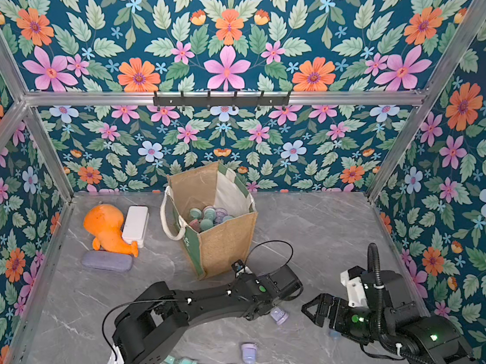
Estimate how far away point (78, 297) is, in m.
0.963
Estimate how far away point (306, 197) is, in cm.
124.6
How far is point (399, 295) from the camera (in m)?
0.532
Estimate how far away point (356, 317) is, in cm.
61.0
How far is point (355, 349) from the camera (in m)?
0.862
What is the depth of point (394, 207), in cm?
114.8
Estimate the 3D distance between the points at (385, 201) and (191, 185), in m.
0.749
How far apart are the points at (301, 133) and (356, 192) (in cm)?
37.8
